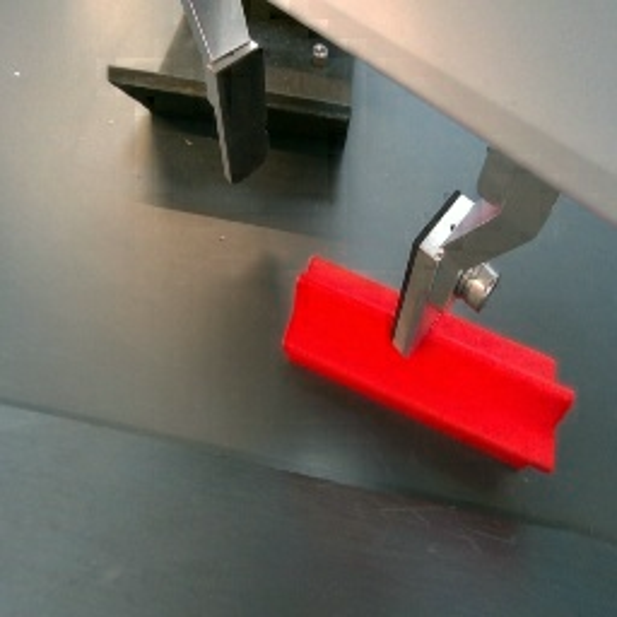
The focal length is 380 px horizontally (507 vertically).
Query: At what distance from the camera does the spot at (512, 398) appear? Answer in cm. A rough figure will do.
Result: 13 centimetres
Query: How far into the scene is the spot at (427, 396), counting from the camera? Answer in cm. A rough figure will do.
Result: 14 centimetres
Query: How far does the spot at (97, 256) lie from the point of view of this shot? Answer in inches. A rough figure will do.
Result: 7 inches
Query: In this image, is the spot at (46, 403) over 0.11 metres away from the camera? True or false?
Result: True
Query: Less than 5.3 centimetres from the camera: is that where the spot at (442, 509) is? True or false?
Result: False
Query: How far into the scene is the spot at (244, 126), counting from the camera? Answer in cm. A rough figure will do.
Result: 16 centimetres
